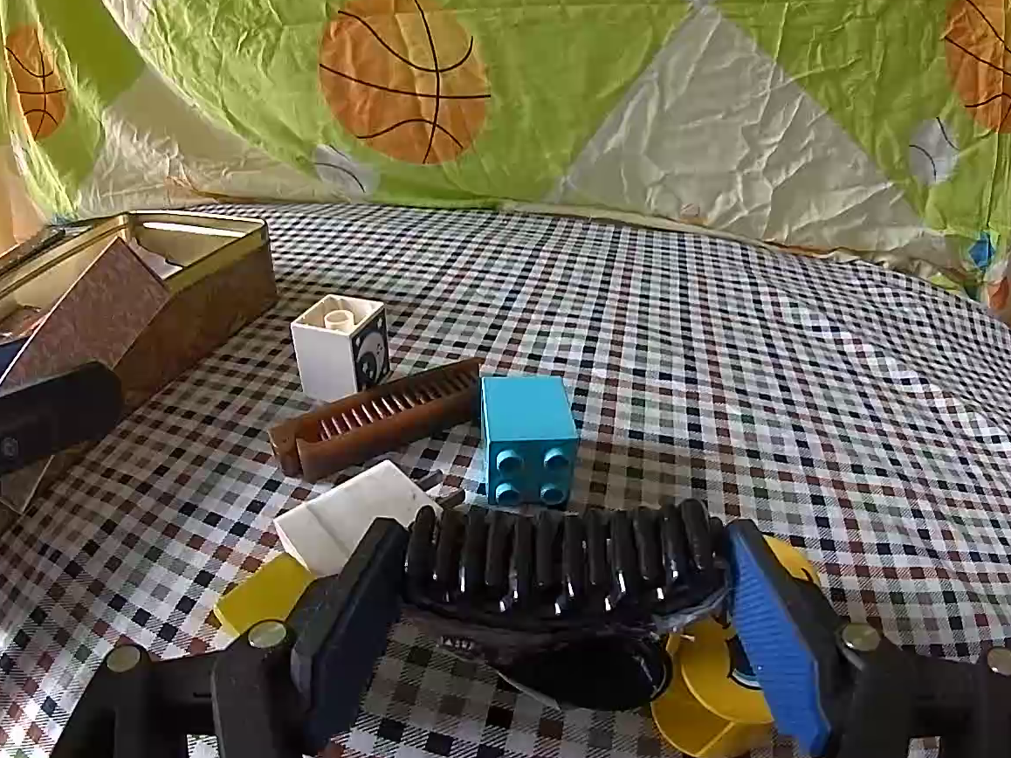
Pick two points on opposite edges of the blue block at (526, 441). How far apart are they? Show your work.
Actual span ≈ 3.2 cm
Edge pixels: (483, 442), (578, 440)
Span in the image = √((578 − 483)² + (442 − 440)²) = 95 px
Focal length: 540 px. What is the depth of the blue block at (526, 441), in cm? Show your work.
Distance from the camera = focal length × actual span ÷ span in the image = 540 × 3.2 ÷ 95 = 18.2 cm
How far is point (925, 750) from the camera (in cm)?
11.0
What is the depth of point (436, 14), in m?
0.348
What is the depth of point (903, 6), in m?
0.310
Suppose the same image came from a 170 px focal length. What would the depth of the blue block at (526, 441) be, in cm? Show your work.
Distance from the camera = focal length × actual span ÷ span in the image = 170 × 3.2 ÷ 95 = 5.7 cm
